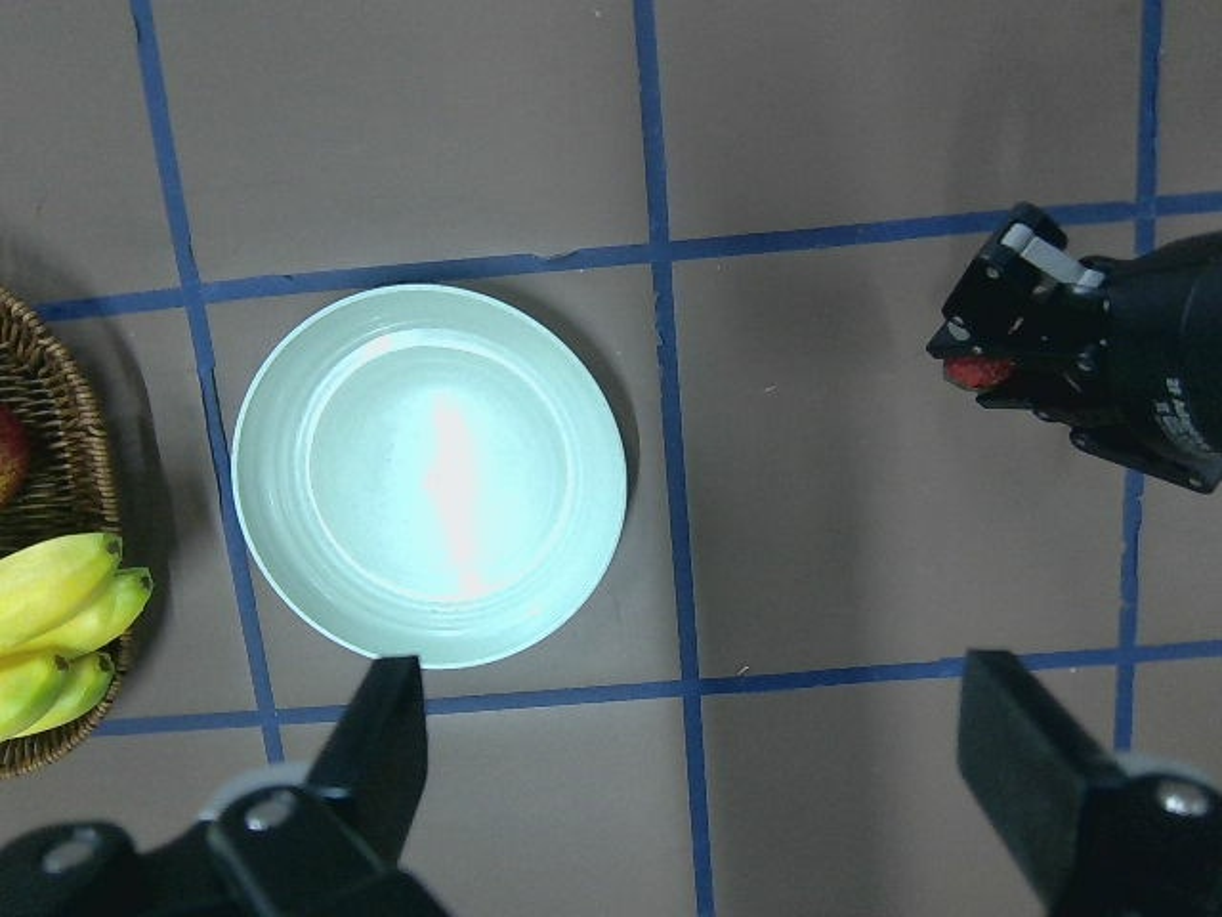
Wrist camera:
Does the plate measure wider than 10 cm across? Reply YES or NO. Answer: YES
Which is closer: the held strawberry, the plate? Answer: the held strawberry
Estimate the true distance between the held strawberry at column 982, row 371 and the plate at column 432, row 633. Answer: about 30.1 cm
